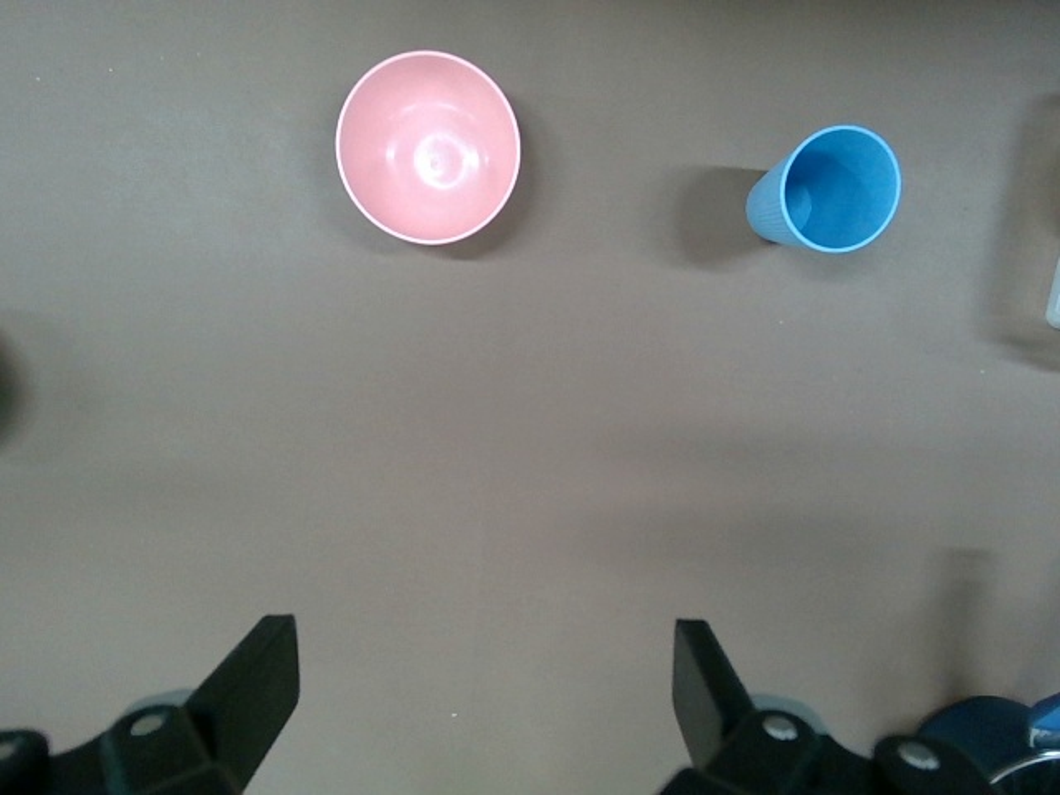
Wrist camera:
1. How far apart are the cup at column 835, row 187 and the bowl at column 426, row 148 in real space, point to point in millimetres?
~321 millimetres
2. Give me the width of the bowl, please. I need it in millimetres.
~134 millimetres
3. Give me the range from the camera to the bowl. I need it in millimetres.
~506 millimetres
4. Find the distance between the cup and the camera. I need it in millimetres.
~494 millimetres
